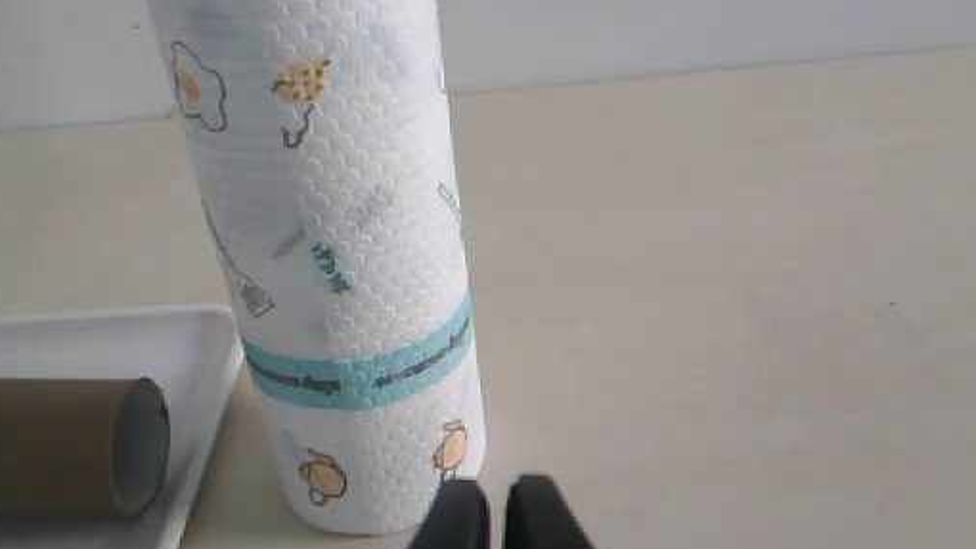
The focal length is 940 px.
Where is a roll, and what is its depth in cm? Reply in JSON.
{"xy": [326, 197], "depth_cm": 27.0}
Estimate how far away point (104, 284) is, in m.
0.508
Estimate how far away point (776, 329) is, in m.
0.428
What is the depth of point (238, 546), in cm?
35.0
